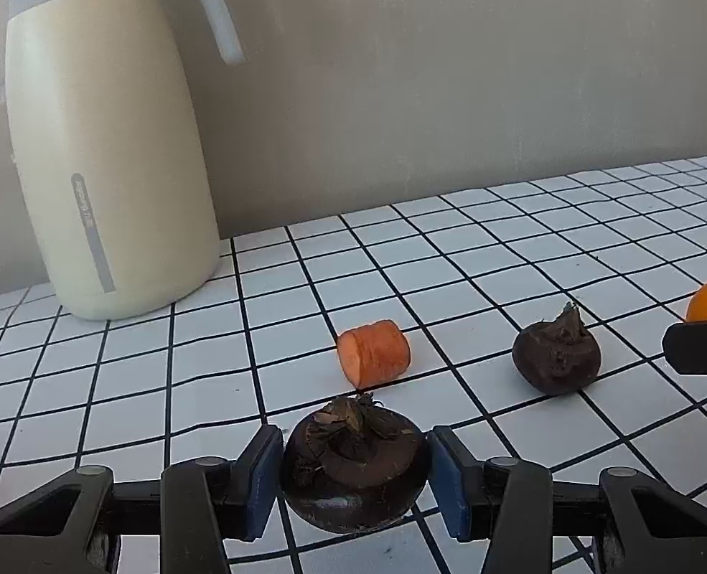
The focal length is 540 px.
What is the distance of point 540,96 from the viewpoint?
49.7 cm

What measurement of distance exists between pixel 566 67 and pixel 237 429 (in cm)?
47.2

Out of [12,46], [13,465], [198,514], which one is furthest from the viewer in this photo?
[12,46]

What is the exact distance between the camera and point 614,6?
471 millimetres

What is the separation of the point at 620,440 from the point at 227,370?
198 millimetres

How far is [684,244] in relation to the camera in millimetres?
357

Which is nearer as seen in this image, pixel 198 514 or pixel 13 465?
pixel 198 514

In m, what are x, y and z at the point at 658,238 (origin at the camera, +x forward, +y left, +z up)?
(0.369, -0.236, 0.040)

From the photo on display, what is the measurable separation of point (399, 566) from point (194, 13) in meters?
0.419

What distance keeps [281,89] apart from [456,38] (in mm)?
169

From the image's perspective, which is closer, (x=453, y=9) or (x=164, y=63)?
(x=164, y=63)

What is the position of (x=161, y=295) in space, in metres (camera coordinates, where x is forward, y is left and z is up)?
(0.343, 0.128, -0.005)

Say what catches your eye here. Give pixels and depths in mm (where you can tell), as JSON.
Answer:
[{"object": "tall cream thermos jug", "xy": [110, 130], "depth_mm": 292}, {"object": "dark brown water chestnut", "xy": [355, 471]}]

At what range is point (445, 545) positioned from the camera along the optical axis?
0.561 ft

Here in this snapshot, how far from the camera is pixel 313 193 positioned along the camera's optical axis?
483 mm

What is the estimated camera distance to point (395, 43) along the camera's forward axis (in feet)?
1.459

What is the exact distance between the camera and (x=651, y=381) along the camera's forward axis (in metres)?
0.231

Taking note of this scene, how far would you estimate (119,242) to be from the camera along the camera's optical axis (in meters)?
0.315
